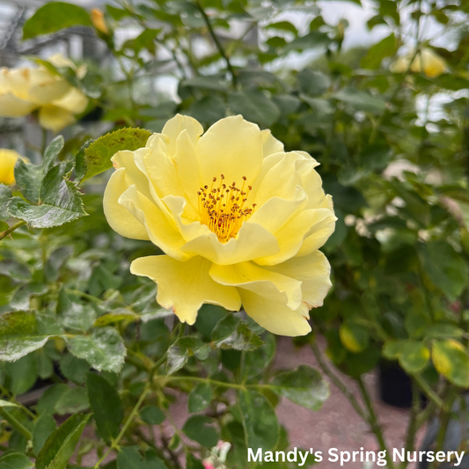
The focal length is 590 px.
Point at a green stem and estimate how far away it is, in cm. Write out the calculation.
Position in the image: (125, 426)
Edges: (97, 468), (150, 387)
Size in pixels = √((150 - 97)² + (468 - 387)²) = 97 px
Physical size ≈ 3.9 cm
Depth = focal length · physical size / size in pixels = 590 · 3.9 / 97 = 23.7 cm
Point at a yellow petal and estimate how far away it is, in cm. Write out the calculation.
Position in the image: (185, 285)
Edges: (132, 263), (239, 307)
Size in pixels = √((239 - 132)² + (307 - 263)²) = 116 px
Physical size ≈ 4.0 cm
Depth = focal length · physical size / size in pixels = 590 · 4.0 / 116 = 20.3 cm
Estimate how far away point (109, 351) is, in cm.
21.7
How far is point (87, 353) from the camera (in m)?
0.21
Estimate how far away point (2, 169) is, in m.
0.33
